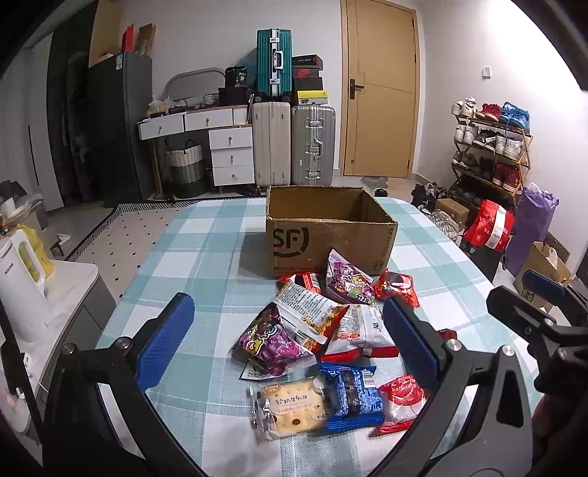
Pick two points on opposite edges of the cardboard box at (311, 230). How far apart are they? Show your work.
True size ≈ 20.5 cm
Opposite edges: (265, 231), (397, 229)
Apparent size = √((397 - 265)² + (231 - 229)²) = 132 px
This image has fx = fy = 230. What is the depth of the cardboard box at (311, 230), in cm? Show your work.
Distance = focal length · true size / apparent size = 230 · 20.5 / 132 = 35.7 cm
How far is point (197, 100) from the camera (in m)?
1.690
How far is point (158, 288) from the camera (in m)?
0.340
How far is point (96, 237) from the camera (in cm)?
130.1
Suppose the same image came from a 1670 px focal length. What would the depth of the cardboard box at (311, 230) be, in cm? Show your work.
Distance = focal length · true size / apparent size = 1670 · 20.5 / 132 = 259.4 cm
